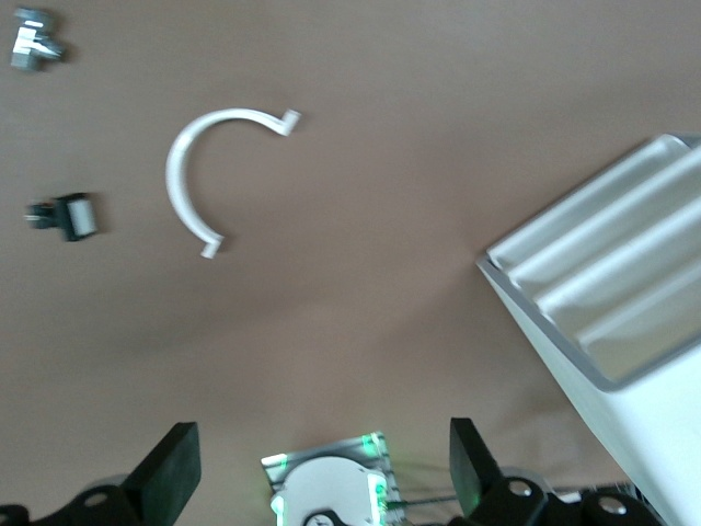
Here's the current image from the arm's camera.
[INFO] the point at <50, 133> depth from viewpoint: 46.0 centimetres
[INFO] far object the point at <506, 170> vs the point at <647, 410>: the point at <506, 170>
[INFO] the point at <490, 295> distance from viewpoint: 58.1 centimetres
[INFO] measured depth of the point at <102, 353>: 56.3 centimetres
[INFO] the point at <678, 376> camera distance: 26.4 centimetres
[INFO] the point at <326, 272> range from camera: 54.8 centimetres
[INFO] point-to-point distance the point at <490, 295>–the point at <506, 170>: 16.9 centimetres
